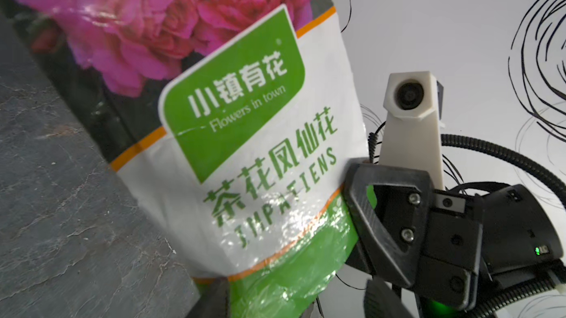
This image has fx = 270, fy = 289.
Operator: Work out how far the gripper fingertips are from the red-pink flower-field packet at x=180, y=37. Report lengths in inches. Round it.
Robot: 3 inches.
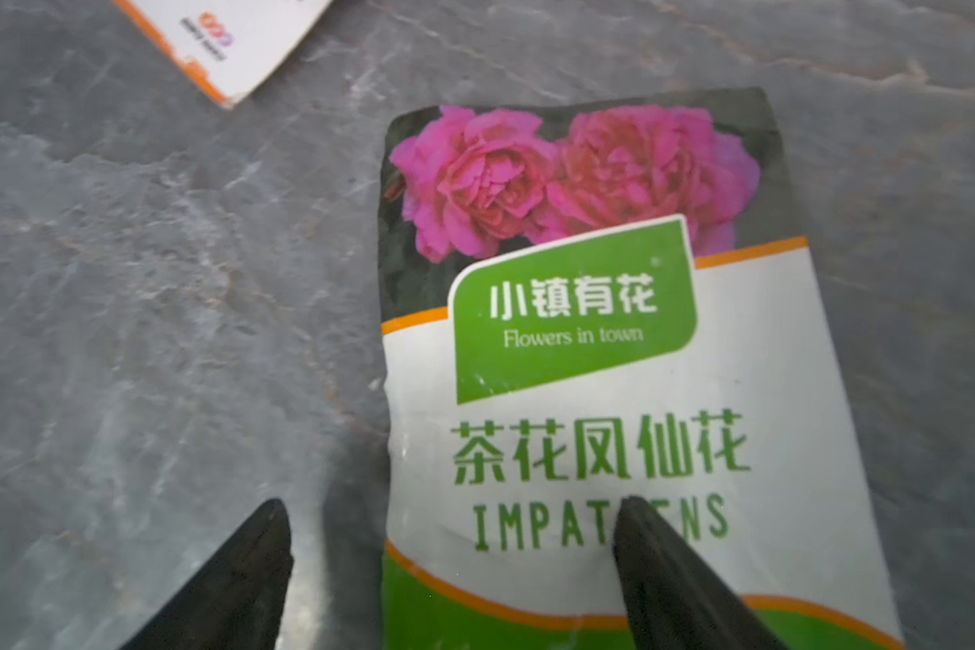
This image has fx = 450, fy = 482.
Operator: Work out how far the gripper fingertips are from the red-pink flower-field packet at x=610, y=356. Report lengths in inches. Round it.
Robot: 2 inches.
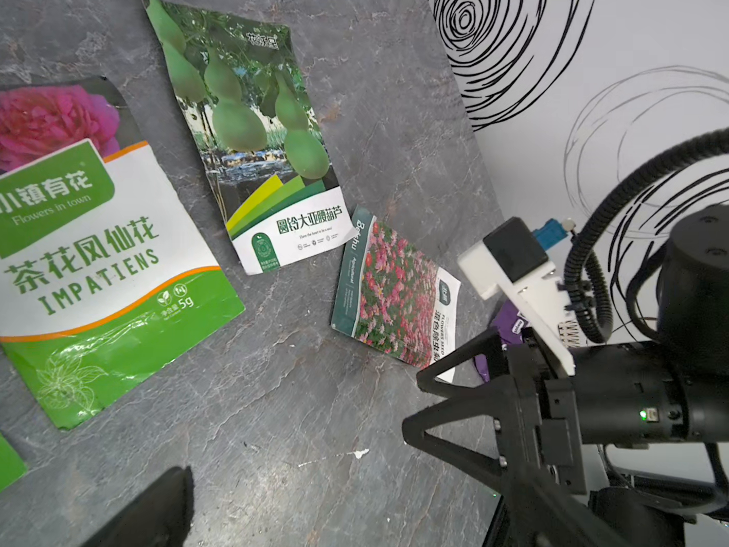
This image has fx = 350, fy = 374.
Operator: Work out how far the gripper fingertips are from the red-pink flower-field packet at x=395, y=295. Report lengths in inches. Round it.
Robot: 10 inches.
